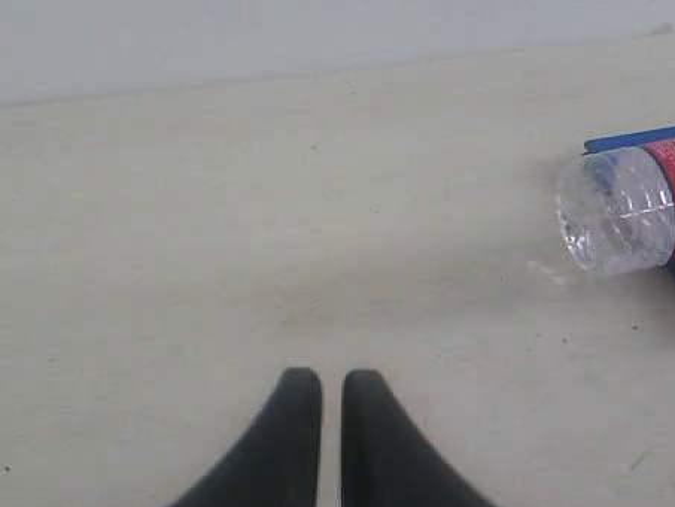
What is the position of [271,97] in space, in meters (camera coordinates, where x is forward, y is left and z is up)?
(0.602, 0.054, 0.128)

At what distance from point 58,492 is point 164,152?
11.55 inches

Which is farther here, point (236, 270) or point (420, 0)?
point (420, 0)

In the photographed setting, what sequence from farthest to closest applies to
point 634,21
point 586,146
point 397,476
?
point 634,21, point 586,146, point 397,476

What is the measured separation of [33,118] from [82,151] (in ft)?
0.285

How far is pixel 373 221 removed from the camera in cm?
43.9

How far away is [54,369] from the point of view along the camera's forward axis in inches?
13.94

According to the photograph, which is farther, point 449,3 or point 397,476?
point 449,3

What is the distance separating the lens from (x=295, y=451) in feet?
0.287

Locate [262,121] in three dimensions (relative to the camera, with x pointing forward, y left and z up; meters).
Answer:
(0.567, 0.058, 0.102)

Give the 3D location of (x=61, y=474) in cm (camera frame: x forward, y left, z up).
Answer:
(30.4, 11.3, -9.1)

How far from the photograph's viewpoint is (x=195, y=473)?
11.96 inches

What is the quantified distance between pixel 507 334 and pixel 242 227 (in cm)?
17.7

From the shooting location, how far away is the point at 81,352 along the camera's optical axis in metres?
0.363

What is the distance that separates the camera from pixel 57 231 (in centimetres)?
45.6

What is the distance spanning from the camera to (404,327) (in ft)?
1.186

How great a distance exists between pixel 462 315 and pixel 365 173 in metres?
0.156

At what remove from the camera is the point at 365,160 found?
502mm

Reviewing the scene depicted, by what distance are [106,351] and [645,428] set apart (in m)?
0.249

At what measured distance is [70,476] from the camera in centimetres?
30.3

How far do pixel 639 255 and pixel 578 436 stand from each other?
97 millimetres

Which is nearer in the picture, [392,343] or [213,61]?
[392,343]

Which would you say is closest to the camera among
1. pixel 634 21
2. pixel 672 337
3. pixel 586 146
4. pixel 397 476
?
pixel 397 476
